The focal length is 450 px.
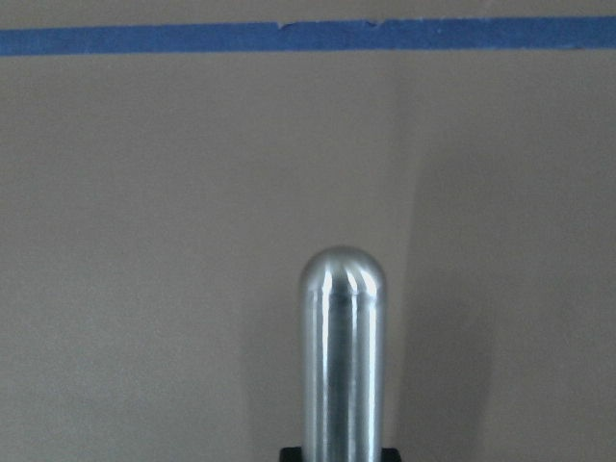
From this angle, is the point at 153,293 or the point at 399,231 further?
the point at 153,293

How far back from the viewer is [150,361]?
0.639 ft

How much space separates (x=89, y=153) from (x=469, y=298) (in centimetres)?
15.9

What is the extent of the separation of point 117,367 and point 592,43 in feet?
0.724

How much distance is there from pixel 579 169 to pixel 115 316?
0.189m

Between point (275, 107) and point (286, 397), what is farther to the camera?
point (286, 397)

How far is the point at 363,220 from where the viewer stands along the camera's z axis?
0.550 feet

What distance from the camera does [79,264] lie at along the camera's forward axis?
0.191 m

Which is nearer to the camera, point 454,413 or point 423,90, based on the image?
point 423,90

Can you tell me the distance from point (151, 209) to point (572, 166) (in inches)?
6.14

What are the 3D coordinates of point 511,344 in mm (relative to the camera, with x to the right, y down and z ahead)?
(77, 42, 169)

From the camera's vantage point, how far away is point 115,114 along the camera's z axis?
0.174 meters

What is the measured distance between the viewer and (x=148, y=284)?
18.7cm

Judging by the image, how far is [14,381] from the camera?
21.0 cm

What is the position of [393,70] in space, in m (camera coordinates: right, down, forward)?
(0.029, -0.056, 0.155)

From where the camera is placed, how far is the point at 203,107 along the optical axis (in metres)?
0.168

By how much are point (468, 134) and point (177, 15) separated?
11.3 centimetres

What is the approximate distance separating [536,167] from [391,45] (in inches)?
2.58

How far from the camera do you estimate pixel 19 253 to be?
0.195 meters

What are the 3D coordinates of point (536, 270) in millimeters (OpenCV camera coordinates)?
(83, 14, 162)

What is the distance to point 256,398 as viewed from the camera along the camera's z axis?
7.41 inches
